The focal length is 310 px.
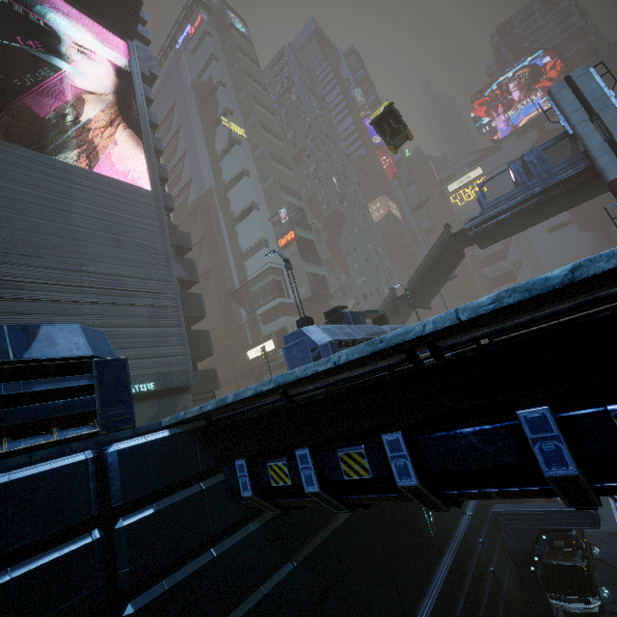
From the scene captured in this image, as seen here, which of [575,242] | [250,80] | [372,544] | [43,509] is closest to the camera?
[43,509]

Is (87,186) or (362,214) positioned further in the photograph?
(362,214)

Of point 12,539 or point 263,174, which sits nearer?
point 12,539

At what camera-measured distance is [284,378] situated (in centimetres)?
356

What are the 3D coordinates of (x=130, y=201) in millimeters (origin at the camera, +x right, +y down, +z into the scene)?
(-10973, -6572, 19031)

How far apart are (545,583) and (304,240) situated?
40347 mm

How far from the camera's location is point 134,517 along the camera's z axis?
4168 millimetres

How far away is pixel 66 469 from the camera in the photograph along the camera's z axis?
3818 millimetres

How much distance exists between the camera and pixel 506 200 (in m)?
23.9

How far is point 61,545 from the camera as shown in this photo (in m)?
3.60

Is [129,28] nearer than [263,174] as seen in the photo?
Yes

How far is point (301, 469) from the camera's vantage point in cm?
406

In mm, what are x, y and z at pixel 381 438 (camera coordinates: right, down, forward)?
(801, 1427, 3395)

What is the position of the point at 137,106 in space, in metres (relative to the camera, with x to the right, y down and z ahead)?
(-12.58, -14.85, 22.69)

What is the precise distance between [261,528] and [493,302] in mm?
5452

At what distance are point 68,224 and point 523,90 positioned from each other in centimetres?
10552

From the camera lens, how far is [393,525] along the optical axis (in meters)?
8.50

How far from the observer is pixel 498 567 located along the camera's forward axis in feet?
39.3

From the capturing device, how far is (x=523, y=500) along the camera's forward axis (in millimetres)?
17953

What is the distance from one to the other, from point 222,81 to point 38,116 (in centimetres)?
2948

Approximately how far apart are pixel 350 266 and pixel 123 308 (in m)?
45.2

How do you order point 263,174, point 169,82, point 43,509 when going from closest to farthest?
1. point 43,509
2. point 263,174
3. point 169,82

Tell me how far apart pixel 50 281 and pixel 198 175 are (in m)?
44.9
